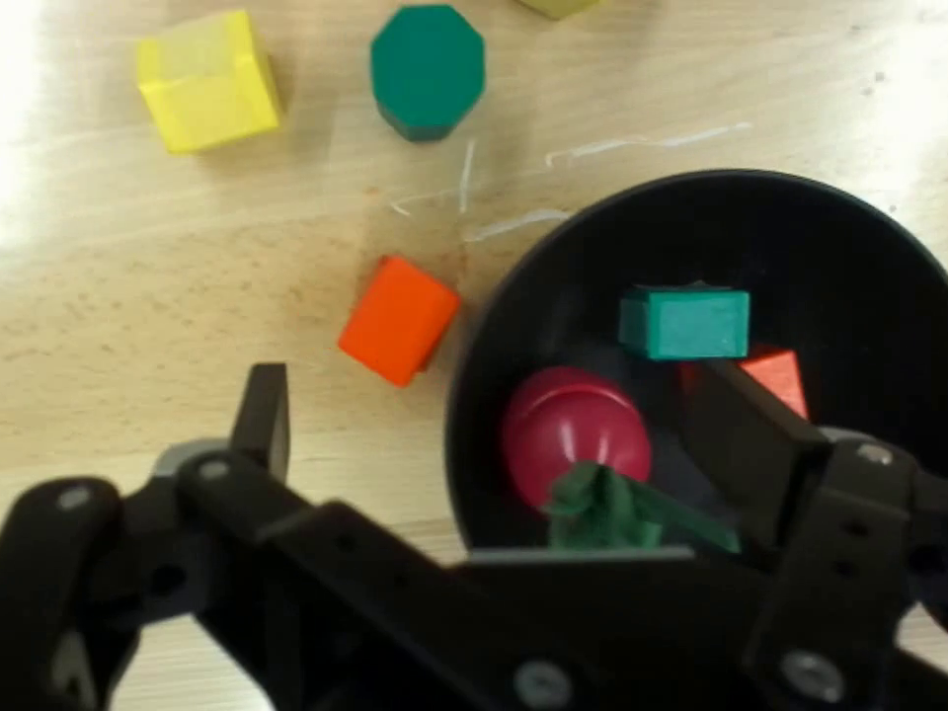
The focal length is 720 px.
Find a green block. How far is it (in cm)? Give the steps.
Pixel: (682, 324)
Edges: (619, 323), (748, 323)
Size in the image = 748 - 619 = 129 px
Physical size ≈ 4.5 cm
Distance from the camera = focal length · physical size / size in the image = 720 · 4.5 / 129 = 25.1 cm
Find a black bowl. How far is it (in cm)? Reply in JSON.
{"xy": [753, 230], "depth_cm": 25.2}
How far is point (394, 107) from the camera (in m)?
0.239
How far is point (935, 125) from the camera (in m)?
0.272
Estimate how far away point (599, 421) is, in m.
0.240
